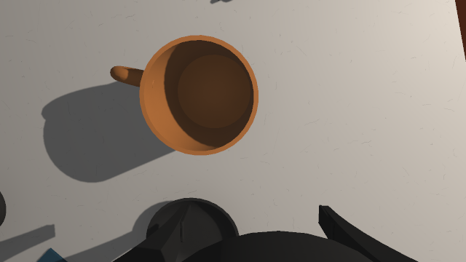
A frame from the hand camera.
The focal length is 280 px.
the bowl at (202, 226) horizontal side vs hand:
Left.
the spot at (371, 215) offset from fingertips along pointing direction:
0.12 m.
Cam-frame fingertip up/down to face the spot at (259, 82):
Up.
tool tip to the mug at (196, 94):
0.15 m.
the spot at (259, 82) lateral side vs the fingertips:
Right.
